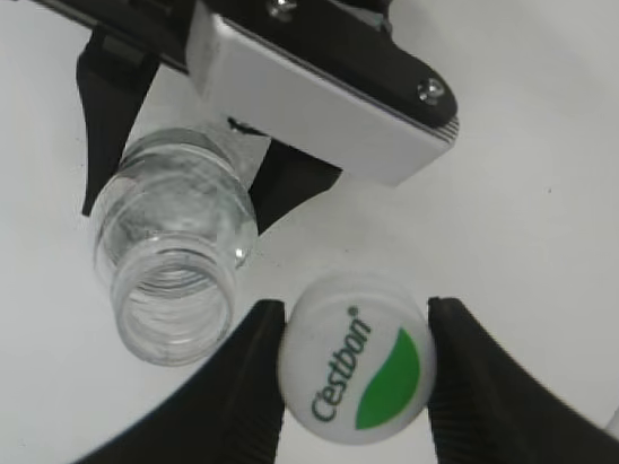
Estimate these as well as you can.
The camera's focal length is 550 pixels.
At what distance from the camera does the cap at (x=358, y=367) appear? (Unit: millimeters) about 99 millimeters
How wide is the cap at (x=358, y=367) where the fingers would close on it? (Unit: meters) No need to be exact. about 0.03 meters
